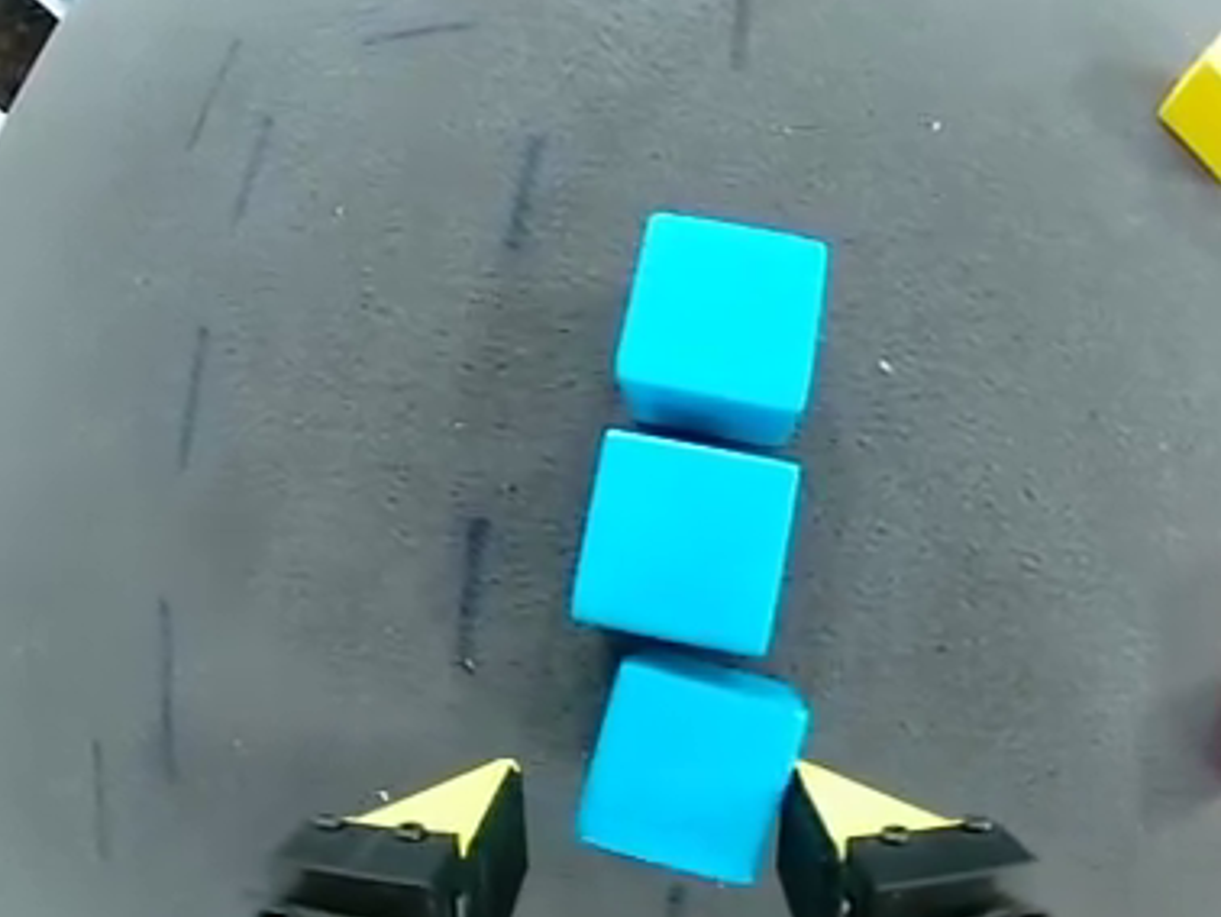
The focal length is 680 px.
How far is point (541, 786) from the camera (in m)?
0.13
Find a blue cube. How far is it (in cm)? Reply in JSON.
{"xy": [725, 308], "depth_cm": 10.3}
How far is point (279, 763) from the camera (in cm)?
13.1
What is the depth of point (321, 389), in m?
0.14
